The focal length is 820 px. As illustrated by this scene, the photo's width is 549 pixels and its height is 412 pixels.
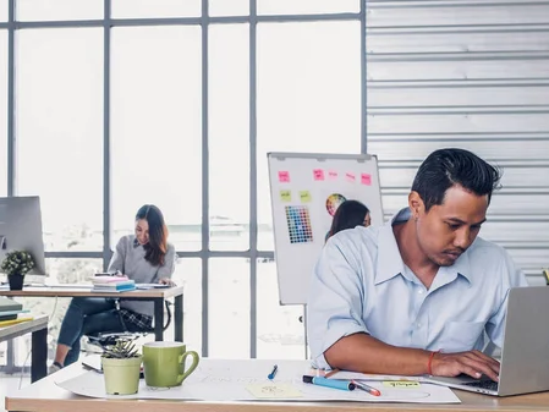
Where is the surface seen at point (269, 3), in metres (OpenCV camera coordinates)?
(-0.03, -1.40, 5.63)

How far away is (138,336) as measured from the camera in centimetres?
475

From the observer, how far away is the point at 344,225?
4378 millimetres

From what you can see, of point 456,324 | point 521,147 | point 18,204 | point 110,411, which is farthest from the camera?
point 521,147

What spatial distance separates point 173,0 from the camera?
18.7 ft

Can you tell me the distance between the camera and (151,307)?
4.92m

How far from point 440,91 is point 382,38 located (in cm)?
53

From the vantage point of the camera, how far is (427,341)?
205 cm

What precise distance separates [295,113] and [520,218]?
5.46 feet

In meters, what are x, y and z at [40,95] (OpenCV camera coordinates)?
(-1.67, -0.79, 5.77)

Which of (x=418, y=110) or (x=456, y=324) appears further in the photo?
(x=418, y=110)

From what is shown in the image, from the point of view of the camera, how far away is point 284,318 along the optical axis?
5593mm

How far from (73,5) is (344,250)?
13.9 feet

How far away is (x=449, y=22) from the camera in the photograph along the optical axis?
5539mm

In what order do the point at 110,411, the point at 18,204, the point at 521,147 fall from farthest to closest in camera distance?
the point at 521,147, the point at 18,204, the point at 110,411

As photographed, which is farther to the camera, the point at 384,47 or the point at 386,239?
the point at 384,47

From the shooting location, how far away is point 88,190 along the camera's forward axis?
18.8 feet

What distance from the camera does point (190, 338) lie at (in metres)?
5.63

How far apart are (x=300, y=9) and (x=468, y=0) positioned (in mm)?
1129

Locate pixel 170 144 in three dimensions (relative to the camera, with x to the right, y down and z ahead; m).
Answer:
(-0.73, -0.43, 5.69)

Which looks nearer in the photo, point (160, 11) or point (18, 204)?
point (18, 204)

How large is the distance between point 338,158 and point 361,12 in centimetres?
139

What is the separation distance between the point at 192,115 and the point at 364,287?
3.79m
